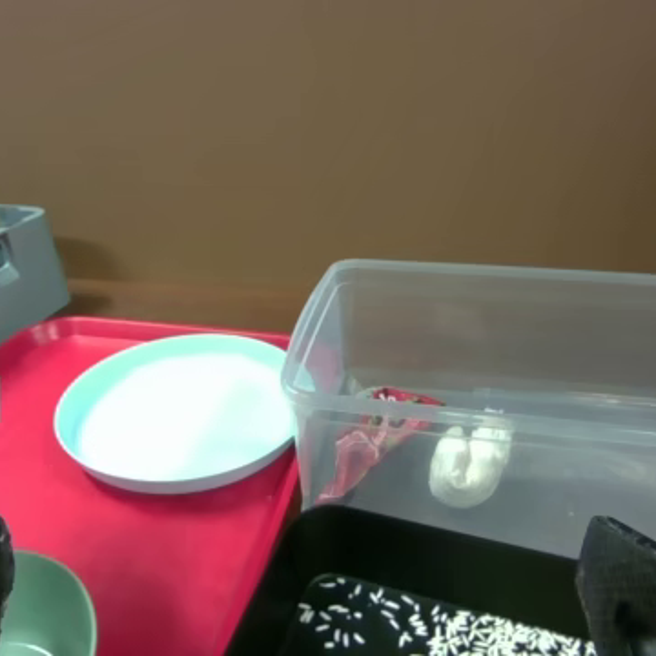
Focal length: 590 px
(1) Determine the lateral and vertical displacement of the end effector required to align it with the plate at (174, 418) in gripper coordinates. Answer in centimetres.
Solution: left 9.1 cm, then down 17.2 cm
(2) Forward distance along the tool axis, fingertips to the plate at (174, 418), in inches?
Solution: 11.7 in
